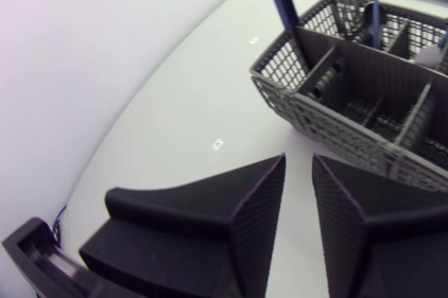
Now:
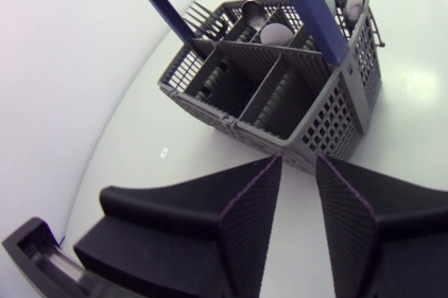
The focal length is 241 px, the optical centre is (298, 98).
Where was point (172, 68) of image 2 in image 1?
[268, 56]
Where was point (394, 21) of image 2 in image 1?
out of view
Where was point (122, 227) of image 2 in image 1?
on the gripper
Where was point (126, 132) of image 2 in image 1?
[163, 109]
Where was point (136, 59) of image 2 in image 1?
[179, 29]
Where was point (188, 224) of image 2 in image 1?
on the gripper
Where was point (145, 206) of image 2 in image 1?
on the gripper
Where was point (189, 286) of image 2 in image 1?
on the gripper
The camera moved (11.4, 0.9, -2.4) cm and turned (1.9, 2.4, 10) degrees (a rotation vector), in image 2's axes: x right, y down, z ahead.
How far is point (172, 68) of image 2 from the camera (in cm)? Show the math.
Same point in image 1: (268, 56)
Lens distortion: too large to triangulate
Depth ≈ 27.8 cm
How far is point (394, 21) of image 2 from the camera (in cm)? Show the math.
Same point in image 1: out of view, so can't triangulate
Depth ≈ 32.9 cm
